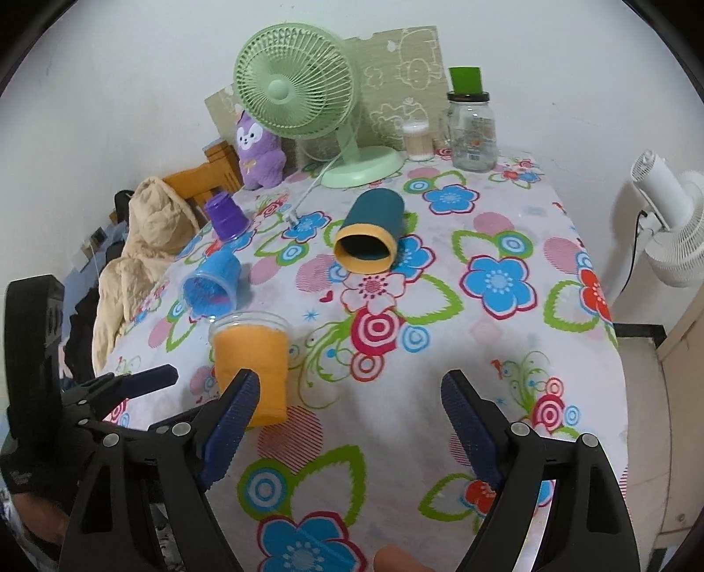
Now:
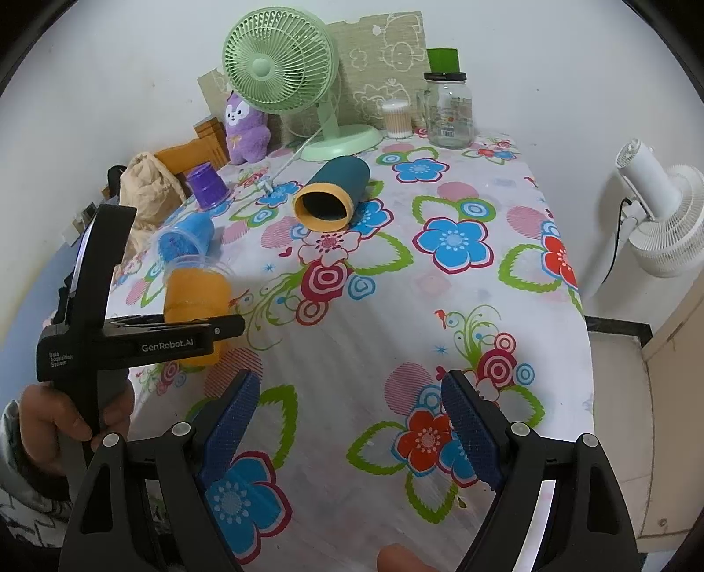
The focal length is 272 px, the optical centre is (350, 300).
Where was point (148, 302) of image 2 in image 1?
[175, 346]
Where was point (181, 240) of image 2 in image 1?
[208, 282]
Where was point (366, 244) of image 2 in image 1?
[413, 289]
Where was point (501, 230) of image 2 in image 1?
[540, 267]
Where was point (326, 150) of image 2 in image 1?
[349, 177]
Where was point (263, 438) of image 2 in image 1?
[332, 498]
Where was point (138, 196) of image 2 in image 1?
[149, 224]
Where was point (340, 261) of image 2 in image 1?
[389, 308]
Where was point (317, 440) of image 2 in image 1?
[388, 497]
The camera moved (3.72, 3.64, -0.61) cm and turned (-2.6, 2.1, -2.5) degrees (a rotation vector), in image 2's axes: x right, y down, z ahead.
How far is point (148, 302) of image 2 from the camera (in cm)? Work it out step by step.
Match in image 1: (175, 346)
Lens distortion: too large to triangulate
Depth ≈ 31.2 cm
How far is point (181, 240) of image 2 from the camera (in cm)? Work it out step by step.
Match in image 1: (208, 282)
Lens distortion: too large to triangulate
Depth ≈ 33.7 cm
